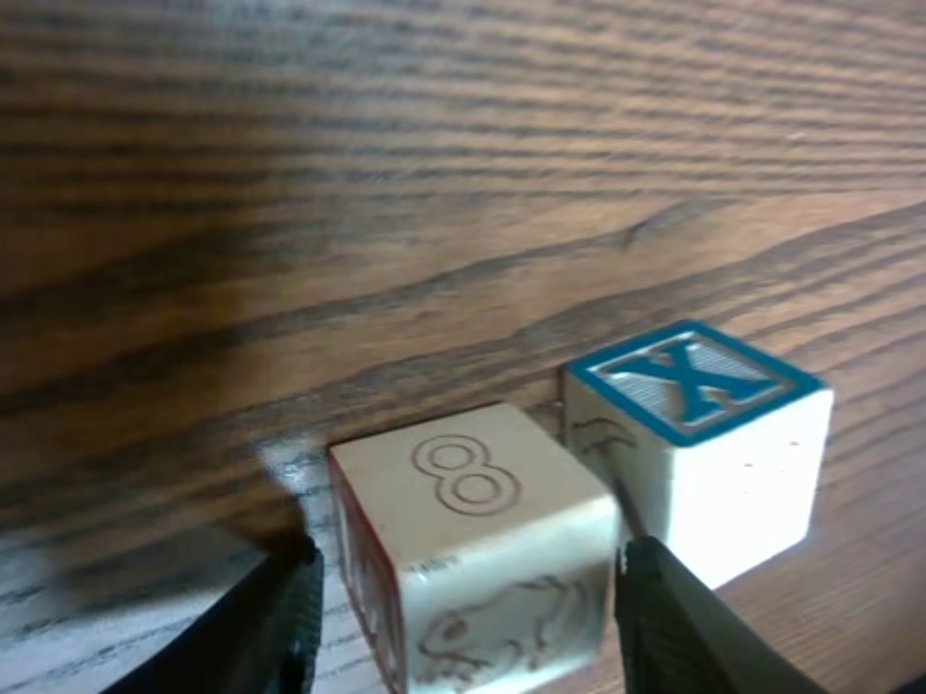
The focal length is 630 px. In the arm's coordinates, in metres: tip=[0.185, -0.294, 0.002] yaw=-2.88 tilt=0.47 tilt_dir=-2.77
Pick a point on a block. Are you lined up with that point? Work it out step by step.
Block: at (697, 415)
Going straight down, the gripper lands at: (459, 570)
Offset right in the image ≈ 0.033 m
Offset up in the image ≈ 0.024 m
Image right, in the arm's axes = (cos(yaw), sin(yaw)) = (cos(-2.88), sin(-2.88)) = (-0.966, -0.259)
Image up, in the arm's axes = (-sin(yaw), cos(yaw)) = (0.259, -0.966)
Move = offset right × image right + offset up × image up = 0.033 × (-0.966, -0.259) + 0.024 × (0.259, -0.966) = (-0.026, -0.032) m
New position = tip + move = (0.185, -0.294) + (-0.026, -0.032) = (0.159, -0.326) m
Distance to move = √((-0.026)² + (-0.032)²) = 0.041 m
Lined up (within 0.02 m)? 0.041 ≥ 0.02, so no
